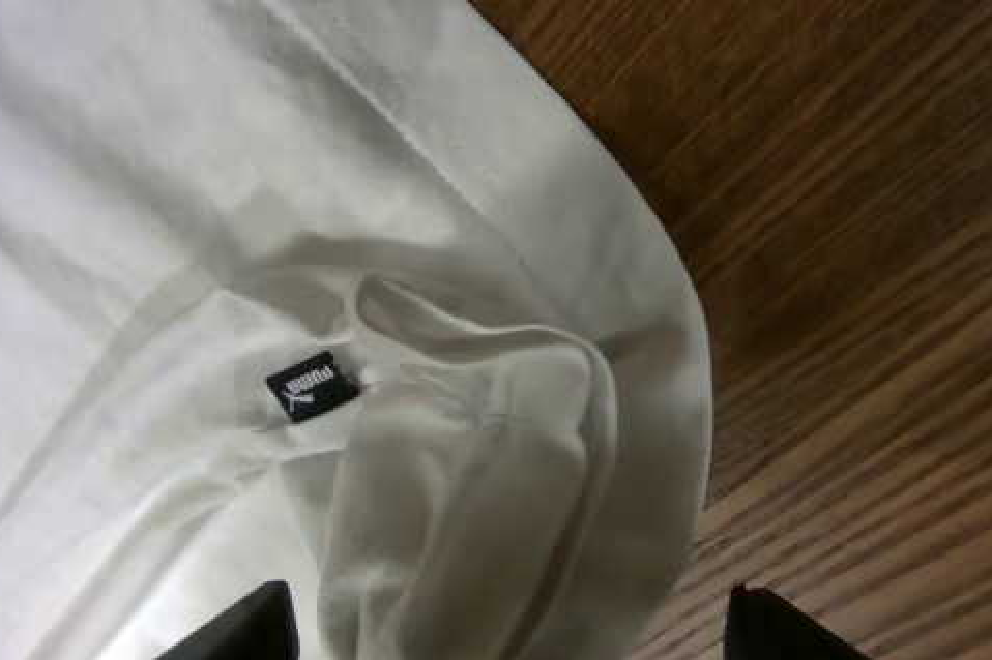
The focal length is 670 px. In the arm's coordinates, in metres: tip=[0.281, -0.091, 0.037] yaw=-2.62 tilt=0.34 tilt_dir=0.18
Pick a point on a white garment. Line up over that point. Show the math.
White garment: pixel (208, 189)
Going straight down, the gripper lands at: (591, 489)
Offset right in the image ≈ -0.094 m
Offset up in the image ≈ 0.054 m
Image right, in the arm's axes = (cos(yaw), sin(yaw)) = (cos(-2.62), sin(-2.62)) = (-0.867, -0.498)
Image up, in the arm's axes = (-sin(yaw), cos(yaw)) = (0.498, -0.867)
Move = offset right · image right + offset up · image up = -0.094 · (-0.867, -0.498) + 0.054 · (0.498, -0.867) = (0.108, 0.000) m
New position = tip + move = (0.281, -0.091) + (0.108, 0.000) = (0.389, -0.091) m
Length of the move = √(0.108² + 0.000²) = 0.108 m
Lined up before the move (within 0.02 m)? 0.108 ≥ 0.02, so no
